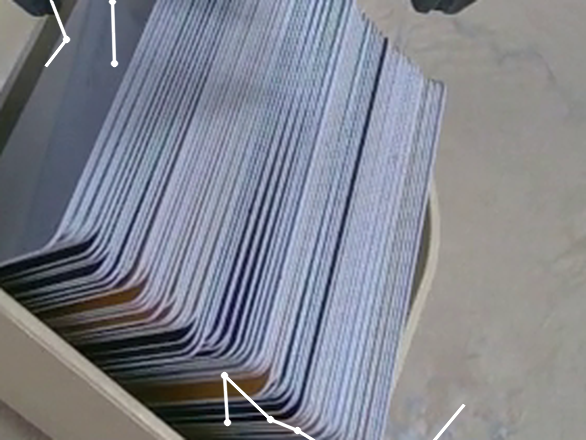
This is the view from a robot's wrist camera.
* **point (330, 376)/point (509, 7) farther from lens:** point (509, 7)
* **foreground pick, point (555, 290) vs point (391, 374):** point (391, 374)
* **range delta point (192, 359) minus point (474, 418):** -118mm
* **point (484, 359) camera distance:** 271mm
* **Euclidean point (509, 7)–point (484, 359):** 139mm
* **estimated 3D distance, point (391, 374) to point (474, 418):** 108mm
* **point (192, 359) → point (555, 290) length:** 189mm
